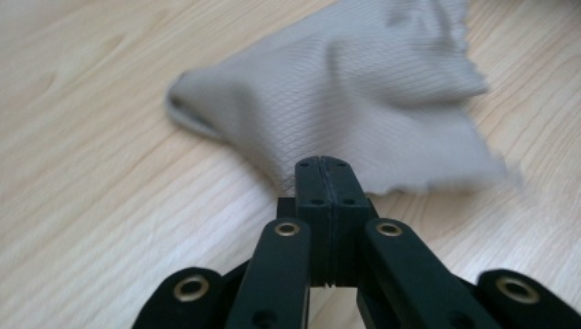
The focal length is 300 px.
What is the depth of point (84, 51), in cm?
19.9
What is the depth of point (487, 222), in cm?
13.2
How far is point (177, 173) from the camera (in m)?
0.151
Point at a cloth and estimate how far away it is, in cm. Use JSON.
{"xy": [347, 89], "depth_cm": 14.5}
